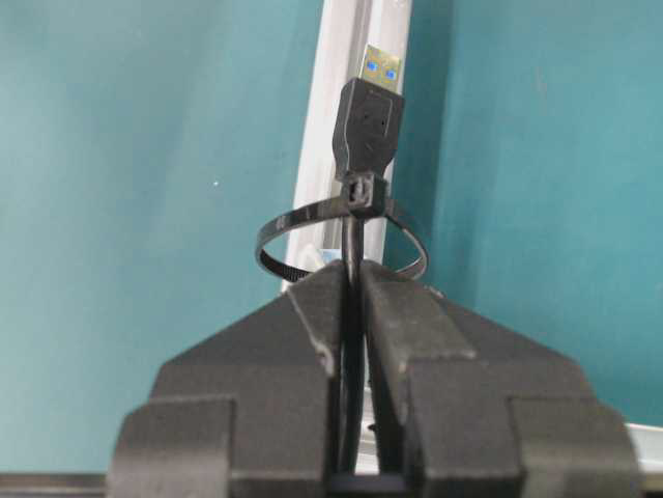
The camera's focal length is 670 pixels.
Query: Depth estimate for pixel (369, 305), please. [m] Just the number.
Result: 0.13
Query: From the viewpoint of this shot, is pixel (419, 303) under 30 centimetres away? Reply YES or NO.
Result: YES
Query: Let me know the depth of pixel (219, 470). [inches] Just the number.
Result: 3
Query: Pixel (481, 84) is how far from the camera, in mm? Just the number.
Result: 260
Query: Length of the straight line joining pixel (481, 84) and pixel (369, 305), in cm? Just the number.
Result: 16
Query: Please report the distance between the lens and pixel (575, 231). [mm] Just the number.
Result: 248
